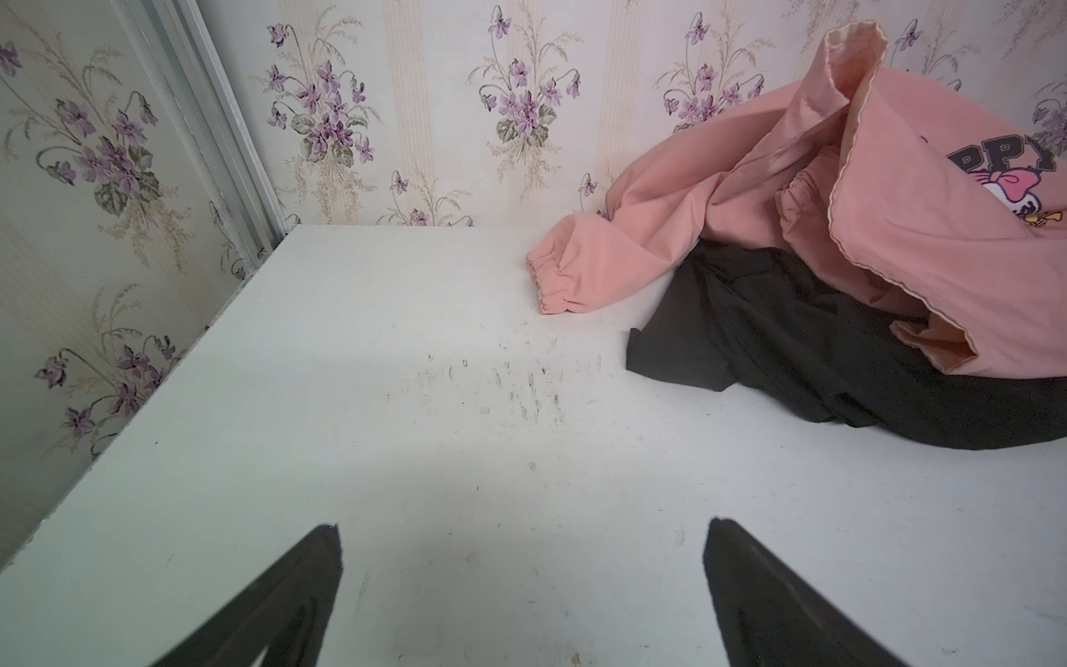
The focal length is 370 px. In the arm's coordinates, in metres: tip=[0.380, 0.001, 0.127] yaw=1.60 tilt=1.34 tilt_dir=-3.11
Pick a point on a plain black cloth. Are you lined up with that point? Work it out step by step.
Plain black cloth: pixel (750, 323)
Spot straight below the gripper: (526, 665)
Error right in the image ≈ 0.179 m
Error up in the image ≈ 0.187 m
Image right, in the arm's axes = (cos(yaw), sin(yaw)) = (cos(1.60), sin(1.60)) = (-0.029, 1.000)
Image up, in the arm's axes = (-sin(yaw), cos(yaw)) = (-1.000, -0.029)
Move = error right × image right + error up × image up = 0.179 × (-0.029, 1.000) + 0.187 × (-1.000, -0.029) = (-0.192, 0.174) m
Target = tip + move = (0.380, 0.001) + (-0.192, 0.174) = (0.188, 0.175) m
Distance to move = √((-0.192)² + 0.174²) = 0.259 m
Lined up (within 0.02 m)? 0.259 ≥ 0.02, so no
